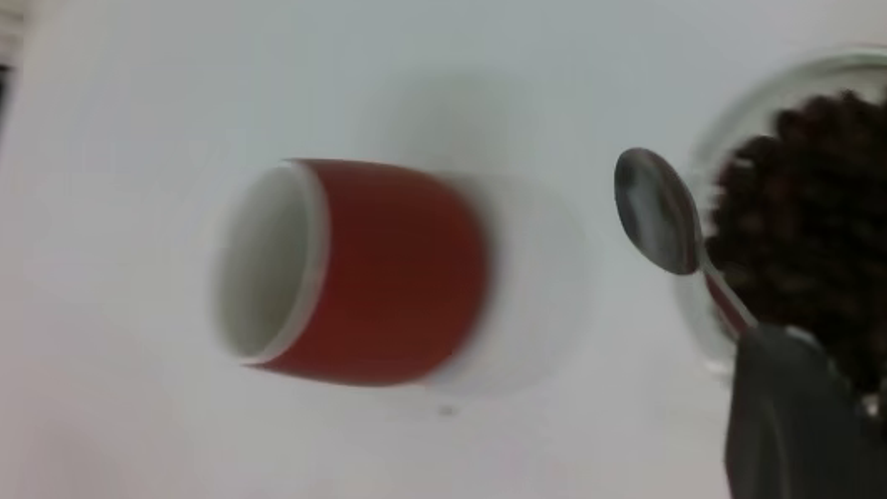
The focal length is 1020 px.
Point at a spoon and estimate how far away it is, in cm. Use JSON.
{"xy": [655, 201], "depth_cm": 21.1}
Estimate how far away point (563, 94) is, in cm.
40.9
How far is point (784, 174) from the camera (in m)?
0.252
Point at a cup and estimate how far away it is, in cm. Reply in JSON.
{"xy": [353, 272], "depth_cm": 36.8}
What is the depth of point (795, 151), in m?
0.253
